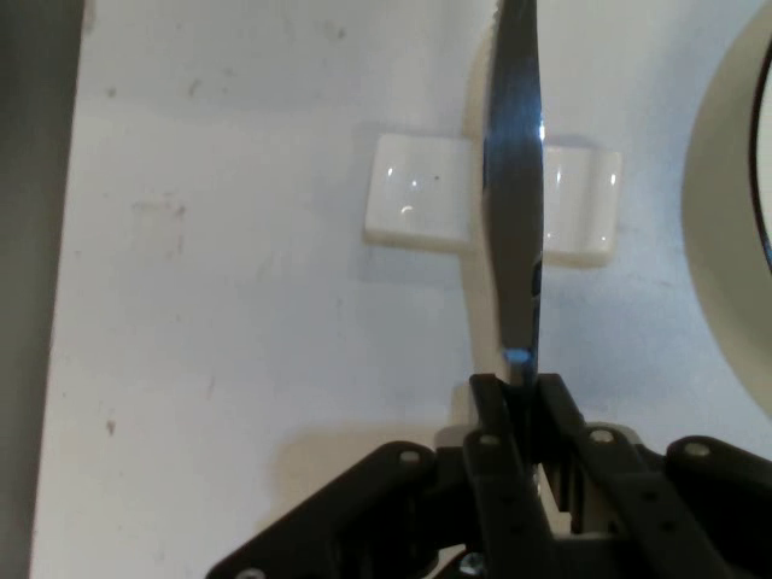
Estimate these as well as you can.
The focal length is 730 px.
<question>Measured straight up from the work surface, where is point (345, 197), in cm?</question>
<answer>0.0 centimetres</answer>
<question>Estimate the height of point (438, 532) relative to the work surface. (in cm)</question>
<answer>9.0 centimetres</answer>
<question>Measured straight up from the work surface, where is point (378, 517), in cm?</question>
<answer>10.4 centimetres</answer>
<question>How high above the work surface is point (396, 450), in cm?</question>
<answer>8.9 centimetres</answer>
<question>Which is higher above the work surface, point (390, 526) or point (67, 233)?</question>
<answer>point (390, 526)</answer>
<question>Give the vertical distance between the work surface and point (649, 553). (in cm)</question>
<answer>12.2 centimetres</answer>
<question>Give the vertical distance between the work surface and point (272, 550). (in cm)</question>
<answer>12.2 centimetres</answer>
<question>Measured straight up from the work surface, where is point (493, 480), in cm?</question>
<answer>10.5 centimetres</answer>
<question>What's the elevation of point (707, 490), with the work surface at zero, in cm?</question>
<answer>8.5 centimetres</answer>
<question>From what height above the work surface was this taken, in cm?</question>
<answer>22.4 centimetres</answer>
